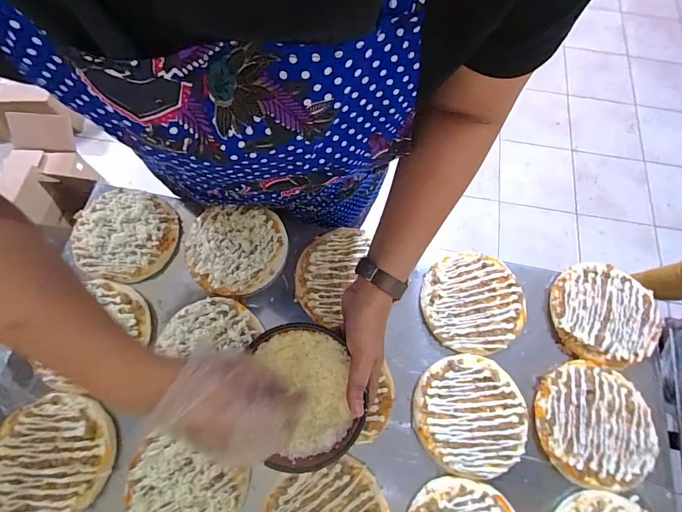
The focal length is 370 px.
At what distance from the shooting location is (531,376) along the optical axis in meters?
0.52

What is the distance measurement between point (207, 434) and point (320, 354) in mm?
148

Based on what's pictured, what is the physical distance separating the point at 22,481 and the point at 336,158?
0.54 m

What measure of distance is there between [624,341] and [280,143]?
0.56 metres

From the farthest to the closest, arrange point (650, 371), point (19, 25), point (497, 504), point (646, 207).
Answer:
1. point (646, 207)
2. point (650, 371)
3. point (497, 504)
4. point (19, 25)

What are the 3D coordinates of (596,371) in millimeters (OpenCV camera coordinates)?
(358, 162, 509)

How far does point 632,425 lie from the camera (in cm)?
48.0

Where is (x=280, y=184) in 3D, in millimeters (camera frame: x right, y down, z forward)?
(-57, -67, 340)

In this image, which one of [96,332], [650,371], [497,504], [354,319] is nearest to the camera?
[96,332]

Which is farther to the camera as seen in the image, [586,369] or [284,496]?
[586,369]

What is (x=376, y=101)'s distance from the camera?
23.5cm

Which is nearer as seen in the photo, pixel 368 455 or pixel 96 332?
pixel 96 332

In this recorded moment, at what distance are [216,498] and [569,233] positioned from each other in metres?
1.53

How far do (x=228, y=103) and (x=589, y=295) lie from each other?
0.57 m

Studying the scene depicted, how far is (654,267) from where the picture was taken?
129.3 cm

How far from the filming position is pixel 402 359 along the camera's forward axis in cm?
53.0

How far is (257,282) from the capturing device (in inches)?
21.05

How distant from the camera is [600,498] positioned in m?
0.46

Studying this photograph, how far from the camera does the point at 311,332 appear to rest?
1.330 feet

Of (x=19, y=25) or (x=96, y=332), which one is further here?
(x=96, y=332)

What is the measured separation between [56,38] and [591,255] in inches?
65.75

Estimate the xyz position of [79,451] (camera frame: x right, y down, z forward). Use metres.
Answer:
(-0.322, 0.240, 0.457)

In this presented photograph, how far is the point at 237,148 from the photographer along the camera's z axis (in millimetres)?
223
